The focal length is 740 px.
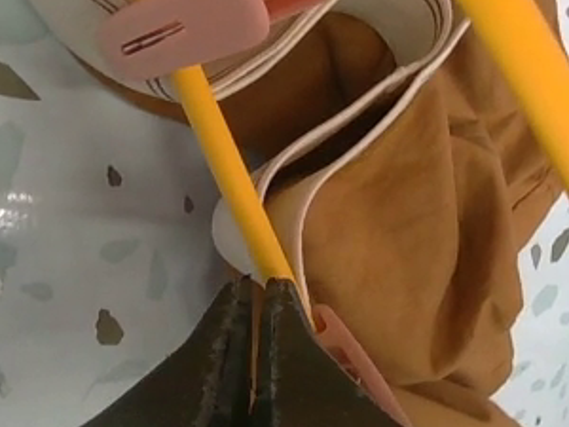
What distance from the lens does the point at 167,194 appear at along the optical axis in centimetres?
20.6

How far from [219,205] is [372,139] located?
1.79 inches

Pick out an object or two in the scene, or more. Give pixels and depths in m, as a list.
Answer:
- brown underwear (444, 181): 0.217 m

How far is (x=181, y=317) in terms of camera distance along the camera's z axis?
0.730 feet

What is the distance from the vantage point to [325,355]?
0.103 m

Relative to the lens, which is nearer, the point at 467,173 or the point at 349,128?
the point at 349,128

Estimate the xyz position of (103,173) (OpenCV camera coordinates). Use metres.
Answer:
(-0.047, -0.010, 0.193)

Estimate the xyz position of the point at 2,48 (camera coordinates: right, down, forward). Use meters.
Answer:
(-0.064, -0.038, 0.168)

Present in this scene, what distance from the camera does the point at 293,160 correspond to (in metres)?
0.197

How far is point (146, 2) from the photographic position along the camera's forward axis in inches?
5.37

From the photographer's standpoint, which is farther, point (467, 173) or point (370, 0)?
point (467, 173)

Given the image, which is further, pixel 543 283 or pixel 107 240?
pixel 543 283

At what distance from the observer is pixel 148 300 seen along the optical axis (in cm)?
21.4

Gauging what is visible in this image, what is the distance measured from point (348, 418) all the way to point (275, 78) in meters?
0.138

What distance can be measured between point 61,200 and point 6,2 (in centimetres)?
5.0

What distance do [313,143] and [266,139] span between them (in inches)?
0.69

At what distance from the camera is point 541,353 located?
0.361 meters

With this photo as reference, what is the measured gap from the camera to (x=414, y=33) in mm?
202
